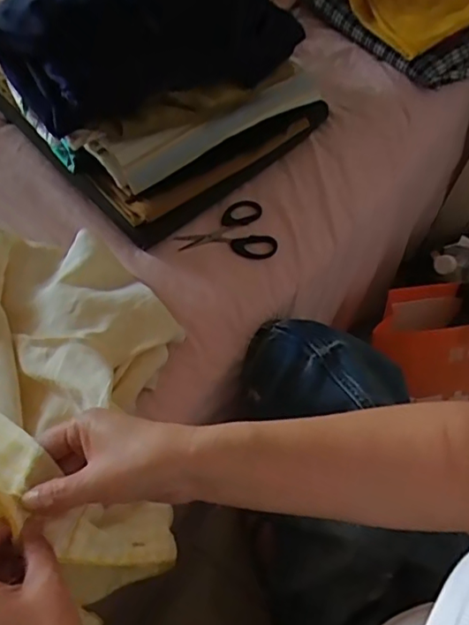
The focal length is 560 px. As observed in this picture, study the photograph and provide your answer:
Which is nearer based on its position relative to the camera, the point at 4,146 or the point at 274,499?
the point at 274,499

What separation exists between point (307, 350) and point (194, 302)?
11.8cm

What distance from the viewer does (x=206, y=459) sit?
0.33 m

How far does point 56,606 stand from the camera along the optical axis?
0.941ft

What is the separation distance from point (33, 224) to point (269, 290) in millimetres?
247

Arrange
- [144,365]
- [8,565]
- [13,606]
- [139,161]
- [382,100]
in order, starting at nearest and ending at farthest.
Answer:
[13,606]
[8,565]
[144,365]
[139,161]
[382,100]

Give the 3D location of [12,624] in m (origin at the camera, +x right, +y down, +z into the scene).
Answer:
(-0.112, 0.157, 0.270)

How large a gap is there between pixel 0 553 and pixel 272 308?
1.144 ft

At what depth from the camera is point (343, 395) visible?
1.698 ft

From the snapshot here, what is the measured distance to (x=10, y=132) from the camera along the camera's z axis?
589mm

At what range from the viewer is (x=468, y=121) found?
0.88 metres

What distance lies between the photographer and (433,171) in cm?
89.7

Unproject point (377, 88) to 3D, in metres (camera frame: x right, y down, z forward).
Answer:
(0.190, -0.298, 0.762)

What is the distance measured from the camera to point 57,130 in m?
0.51

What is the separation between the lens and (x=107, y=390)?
1.315ft

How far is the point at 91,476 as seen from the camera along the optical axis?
1.093ft

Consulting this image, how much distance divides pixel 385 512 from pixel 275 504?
70 mm

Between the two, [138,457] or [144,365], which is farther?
[144,365]

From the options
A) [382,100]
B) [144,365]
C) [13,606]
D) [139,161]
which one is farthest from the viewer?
[382,100]

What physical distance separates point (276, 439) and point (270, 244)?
29.9 cm

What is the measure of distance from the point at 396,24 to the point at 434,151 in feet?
0.63

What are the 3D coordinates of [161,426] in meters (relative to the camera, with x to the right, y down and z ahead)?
(-0.046, 0.072, 0.344)
